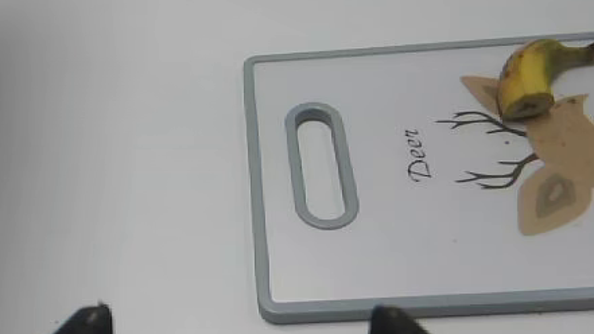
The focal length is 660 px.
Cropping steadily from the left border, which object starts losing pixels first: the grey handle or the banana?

the grey handle

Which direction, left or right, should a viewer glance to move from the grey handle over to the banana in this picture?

right

